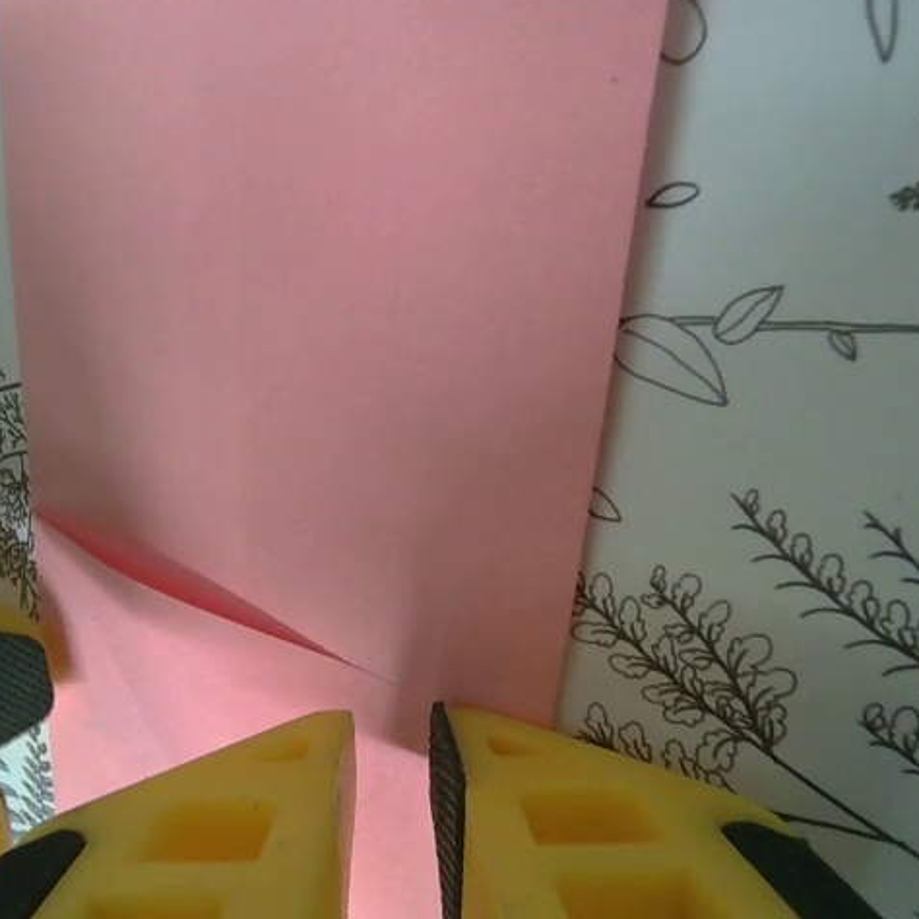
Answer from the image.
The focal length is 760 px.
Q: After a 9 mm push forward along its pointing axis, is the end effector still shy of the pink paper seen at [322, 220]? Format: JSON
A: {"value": true}
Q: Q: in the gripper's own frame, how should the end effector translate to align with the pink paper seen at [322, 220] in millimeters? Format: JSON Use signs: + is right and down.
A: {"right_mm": -9, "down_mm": -59}
